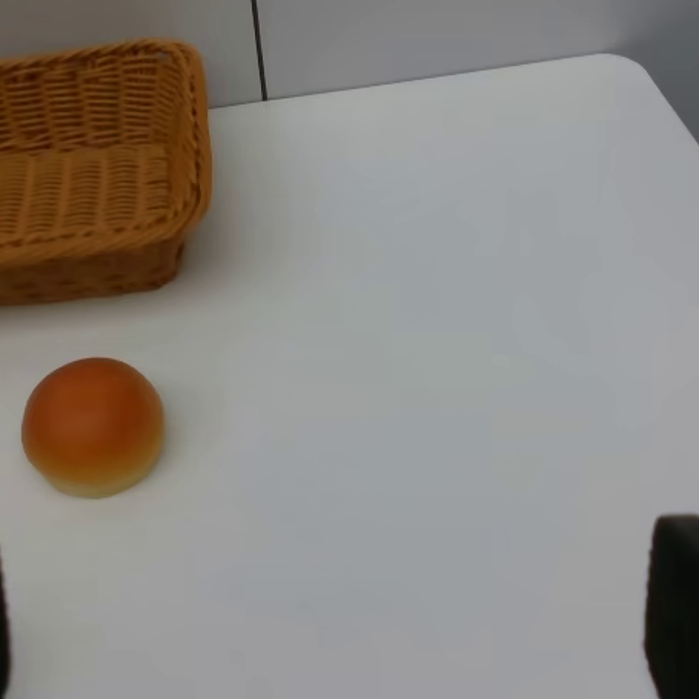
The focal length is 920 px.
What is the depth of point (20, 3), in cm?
58.6
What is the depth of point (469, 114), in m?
0.633
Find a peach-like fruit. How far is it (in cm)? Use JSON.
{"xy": [92, 426], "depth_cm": 42.2}
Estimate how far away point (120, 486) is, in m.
0.442
